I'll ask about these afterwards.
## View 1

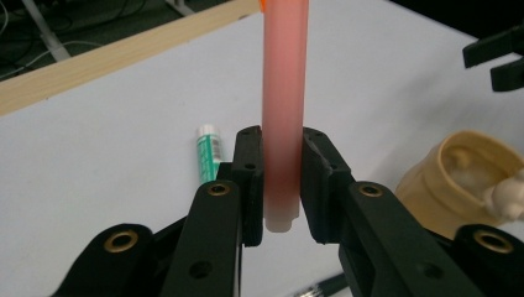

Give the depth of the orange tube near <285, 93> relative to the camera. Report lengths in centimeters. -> 8.5 cm
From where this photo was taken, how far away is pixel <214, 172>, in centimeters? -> 24.3 cm
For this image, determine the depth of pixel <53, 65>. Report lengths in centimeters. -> 38.0 cm
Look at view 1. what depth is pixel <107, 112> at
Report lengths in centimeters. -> 30.9 cm
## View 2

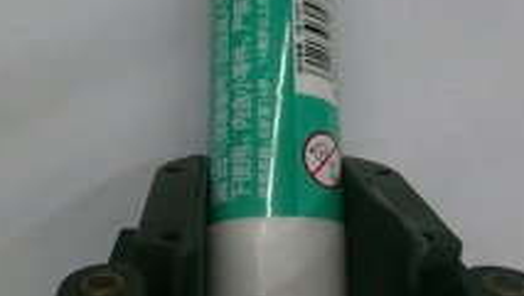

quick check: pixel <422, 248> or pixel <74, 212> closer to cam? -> pixel <422, 248>
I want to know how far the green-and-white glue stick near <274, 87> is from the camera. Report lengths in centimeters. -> 8.5 cm
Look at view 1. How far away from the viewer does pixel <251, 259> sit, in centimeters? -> 22.4 cm
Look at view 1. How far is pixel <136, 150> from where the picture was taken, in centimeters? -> 28.0 cm
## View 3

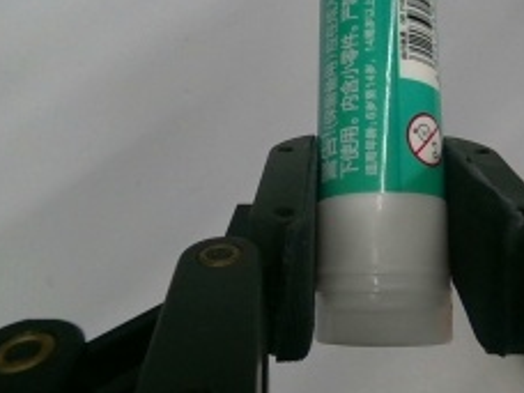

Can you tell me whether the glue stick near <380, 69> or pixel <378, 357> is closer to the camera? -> the glue stick near <380, 69>
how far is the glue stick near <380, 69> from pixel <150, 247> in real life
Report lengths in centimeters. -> 13.8 cm
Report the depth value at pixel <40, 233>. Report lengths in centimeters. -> 19.6 cm
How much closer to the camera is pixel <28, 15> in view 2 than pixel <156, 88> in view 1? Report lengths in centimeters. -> 21.5 cm
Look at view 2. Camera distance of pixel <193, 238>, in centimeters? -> 7.2 cm
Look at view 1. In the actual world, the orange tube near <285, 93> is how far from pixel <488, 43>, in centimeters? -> 31.2 cm
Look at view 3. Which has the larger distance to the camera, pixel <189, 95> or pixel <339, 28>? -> pixel <189, 95>
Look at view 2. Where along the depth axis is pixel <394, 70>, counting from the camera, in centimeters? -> 12.8 cm
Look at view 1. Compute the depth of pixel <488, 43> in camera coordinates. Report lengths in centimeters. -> 27.7 cm
